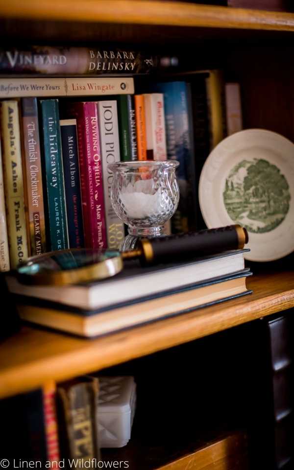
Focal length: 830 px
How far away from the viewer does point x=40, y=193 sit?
98.7cm.
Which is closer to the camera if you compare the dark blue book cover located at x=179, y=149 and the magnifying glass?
The magnifying glass.
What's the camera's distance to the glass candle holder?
100.4cm.
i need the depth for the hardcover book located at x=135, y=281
87.4cm.
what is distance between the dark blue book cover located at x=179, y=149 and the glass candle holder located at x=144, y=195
14.1cm.
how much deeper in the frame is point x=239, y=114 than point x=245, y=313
23.0cm.
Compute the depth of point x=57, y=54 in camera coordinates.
97.0cm.
